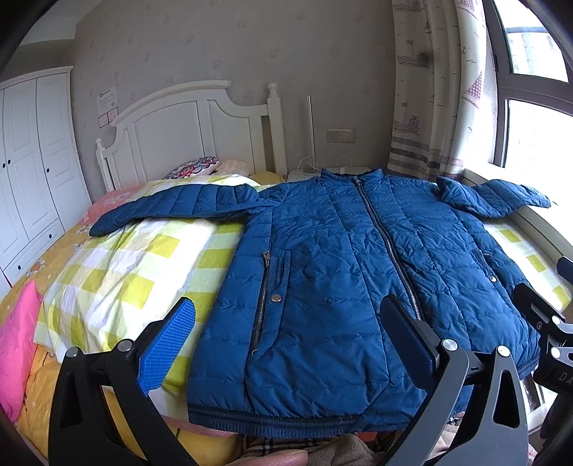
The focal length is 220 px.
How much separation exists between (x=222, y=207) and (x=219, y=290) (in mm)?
232

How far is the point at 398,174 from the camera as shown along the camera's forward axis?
1.016 metres

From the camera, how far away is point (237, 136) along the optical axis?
4.000 feet

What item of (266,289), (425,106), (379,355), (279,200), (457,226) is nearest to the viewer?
(379,355)

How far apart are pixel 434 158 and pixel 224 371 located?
1028 mm

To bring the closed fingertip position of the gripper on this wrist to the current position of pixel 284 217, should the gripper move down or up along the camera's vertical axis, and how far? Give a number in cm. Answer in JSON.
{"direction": "up", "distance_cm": 7.6}

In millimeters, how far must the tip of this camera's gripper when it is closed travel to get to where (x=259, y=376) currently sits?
118

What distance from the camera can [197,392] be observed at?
168mm

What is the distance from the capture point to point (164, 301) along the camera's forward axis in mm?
292

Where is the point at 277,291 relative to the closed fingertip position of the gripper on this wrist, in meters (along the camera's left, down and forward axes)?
(0.014, 0.037, 0.159)

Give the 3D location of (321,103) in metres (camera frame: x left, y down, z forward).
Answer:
(-0.199, -0.784, 1.123)

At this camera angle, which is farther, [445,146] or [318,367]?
[445,146]

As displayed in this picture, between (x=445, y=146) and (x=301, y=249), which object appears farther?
(x=445, y=146)

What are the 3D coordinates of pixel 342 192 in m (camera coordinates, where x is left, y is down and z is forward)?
(-0.141, -0.116, 0.557)

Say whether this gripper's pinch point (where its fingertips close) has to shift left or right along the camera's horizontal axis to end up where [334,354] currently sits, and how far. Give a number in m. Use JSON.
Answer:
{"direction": "right", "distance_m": 0.046}

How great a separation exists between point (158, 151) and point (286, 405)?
1.609m

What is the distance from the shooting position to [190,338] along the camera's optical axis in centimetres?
24.4

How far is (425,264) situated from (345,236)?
0.143 metres

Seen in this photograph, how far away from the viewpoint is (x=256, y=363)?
0.652ft

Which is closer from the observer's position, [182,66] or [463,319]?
[463,319]

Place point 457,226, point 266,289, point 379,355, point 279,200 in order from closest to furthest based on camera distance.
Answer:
point 379,355, point 266,289, point 457,226, point 279,200

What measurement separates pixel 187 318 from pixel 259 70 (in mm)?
1391

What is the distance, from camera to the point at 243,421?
0.480 ft

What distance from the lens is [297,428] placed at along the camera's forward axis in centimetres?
14.0

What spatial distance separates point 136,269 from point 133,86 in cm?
162.8

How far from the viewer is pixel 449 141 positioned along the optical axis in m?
0.575

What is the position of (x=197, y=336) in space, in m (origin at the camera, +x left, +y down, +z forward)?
(0.116, 0.127, 0.247)
